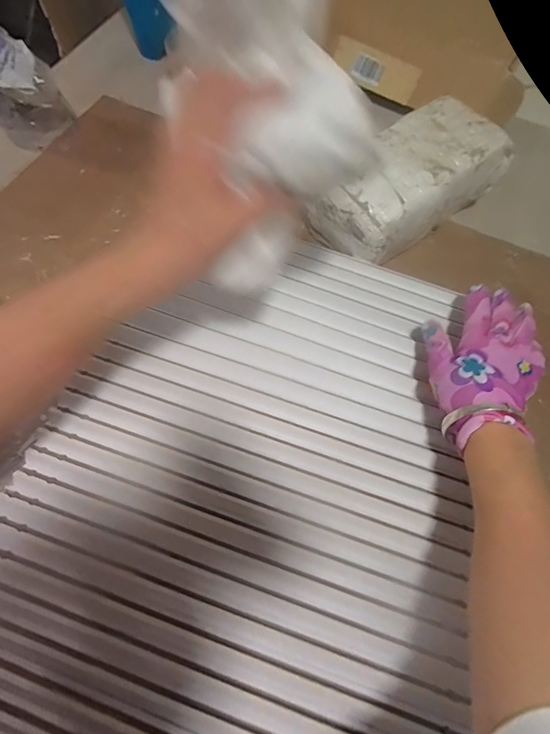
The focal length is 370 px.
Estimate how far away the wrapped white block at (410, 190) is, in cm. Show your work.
Opposite edges: (322, 244), (493, 122)
Real size ≈ 26.1 cm
Size in the image = √((493 - 322)² + (244 - 122)²) = 210 px
Distance = focal length × real size / size in the image = 370 × 26.1 / 210 = 46.0 cm
